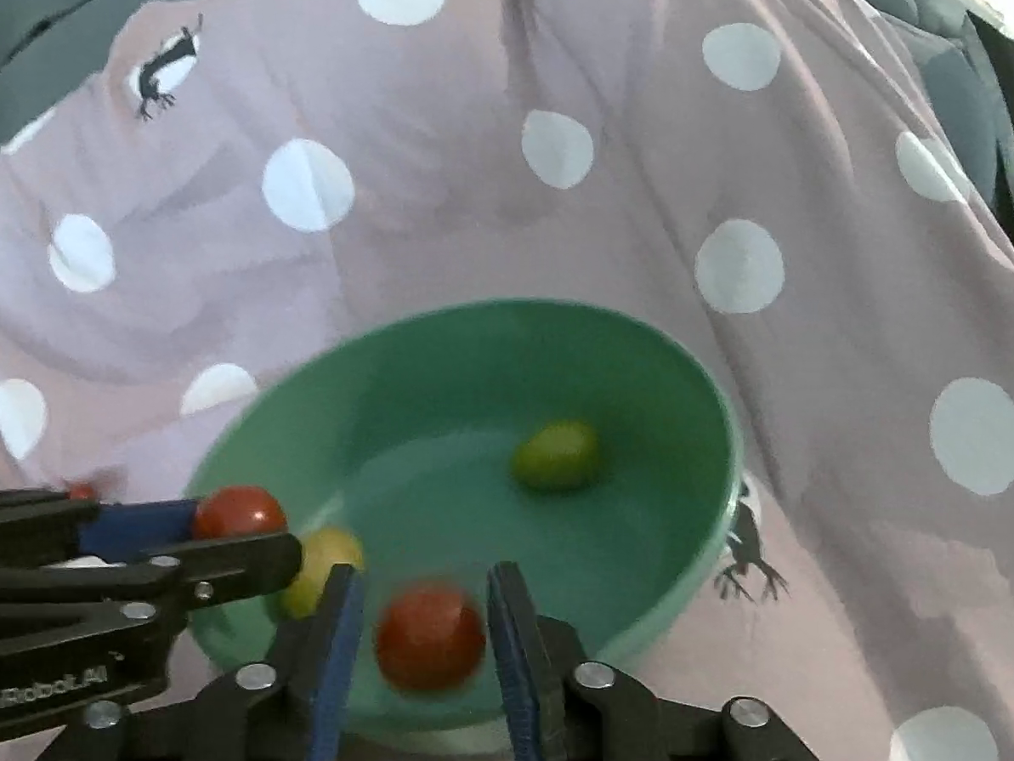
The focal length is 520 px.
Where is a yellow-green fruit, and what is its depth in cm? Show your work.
Pixel: (330, 548)
Edges: (281, 598), (352, 535)
Size in the image = sqrt((352 - 281)**2 + (598 - 535)**2) = 95 px
True size ~ 4.1 cm
Depth = focal length * true size / size in the image = 520 * 4.1 / 95 = 22.4 cm
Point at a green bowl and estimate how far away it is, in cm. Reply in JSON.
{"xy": [391, 440], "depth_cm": 28.1}
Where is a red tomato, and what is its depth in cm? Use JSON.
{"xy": [429, 637], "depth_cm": 10.1}
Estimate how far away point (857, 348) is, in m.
0.23
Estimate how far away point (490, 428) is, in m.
0.27
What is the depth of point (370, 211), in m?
0.36
